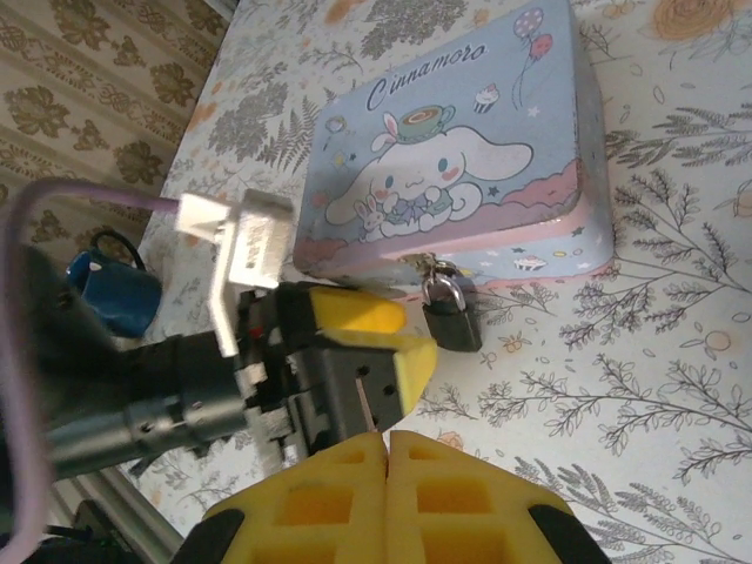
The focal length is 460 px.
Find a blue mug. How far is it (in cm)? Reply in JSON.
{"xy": [123, 294], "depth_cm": 50.9}
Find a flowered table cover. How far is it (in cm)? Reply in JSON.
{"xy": [604, 390], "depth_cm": 22.5}
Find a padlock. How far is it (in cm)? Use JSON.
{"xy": [452, 323], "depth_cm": 26.0}
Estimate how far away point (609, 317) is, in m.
0.235
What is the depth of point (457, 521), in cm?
6.0
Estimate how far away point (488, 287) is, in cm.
28.2
